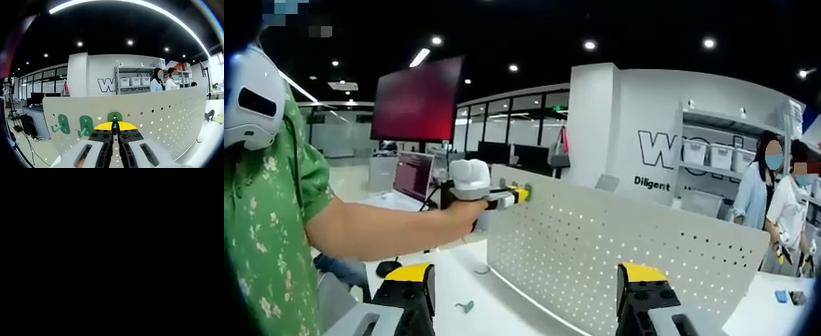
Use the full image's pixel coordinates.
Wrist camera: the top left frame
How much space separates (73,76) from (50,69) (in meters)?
2.137

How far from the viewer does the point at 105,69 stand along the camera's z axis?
262.5 centimetres

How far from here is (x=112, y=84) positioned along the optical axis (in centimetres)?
257.7

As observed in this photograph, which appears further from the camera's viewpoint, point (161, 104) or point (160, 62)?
point (160, 62)

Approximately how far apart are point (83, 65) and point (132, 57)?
183.3 cm

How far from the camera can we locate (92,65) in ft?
8.565

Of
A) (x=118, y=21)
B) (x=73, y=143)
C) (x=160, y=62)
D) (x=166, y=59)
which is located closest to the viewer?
(x=73, y=143)

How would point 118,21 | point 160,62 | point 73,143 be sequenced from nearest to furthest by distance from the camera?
point 73,143 < point 118,21 < point 160,62

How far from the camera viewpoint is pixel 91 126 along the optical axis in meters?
0.119

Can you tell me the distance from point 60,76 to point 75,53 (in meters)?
1.435

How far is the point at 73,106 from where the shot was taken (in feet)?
0.396

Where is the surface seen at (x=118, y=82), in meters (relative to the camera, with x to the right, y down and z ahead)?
(0.164, -0.046, 1.930)

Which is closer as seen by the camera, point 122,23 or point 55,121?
point 55,121

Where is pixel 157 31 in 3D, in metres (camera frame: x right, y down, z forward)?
(1.481, -1.760, 1.729)

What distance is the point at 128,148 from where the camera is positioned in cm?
4.3

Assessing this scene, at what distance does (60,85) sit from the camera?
2.871 metres

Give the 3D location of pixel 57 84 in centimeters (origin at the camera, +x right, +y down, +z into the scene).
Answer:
(-251.7, 1.4, 286.9)

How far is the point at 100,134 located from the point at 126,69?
2263 millimetres

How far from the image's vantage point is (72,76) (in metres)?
2.245

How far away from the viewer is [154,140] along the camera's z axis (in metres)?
0.121

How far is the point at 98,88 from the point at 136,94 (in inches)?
96.33

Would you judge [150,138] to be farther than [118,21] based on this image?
No

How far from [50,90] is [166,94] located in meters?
4.101
